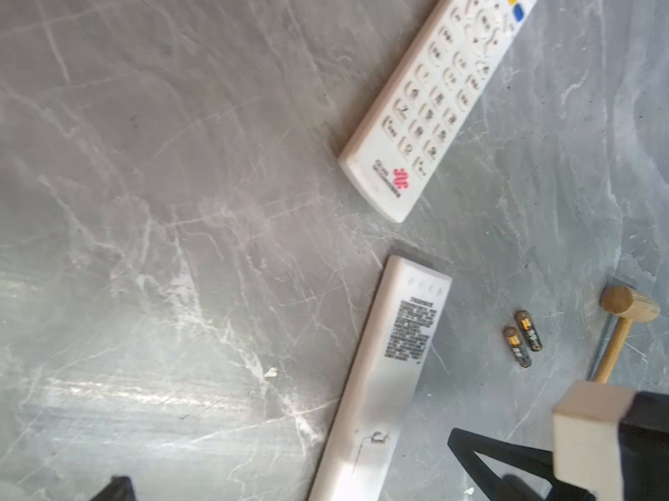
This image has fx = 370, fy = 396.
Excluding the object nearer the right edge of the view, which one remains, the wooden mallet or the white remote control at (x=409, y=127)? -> The white remote control.
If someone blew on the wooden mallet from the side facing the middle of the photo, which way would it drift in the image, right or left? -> Right.
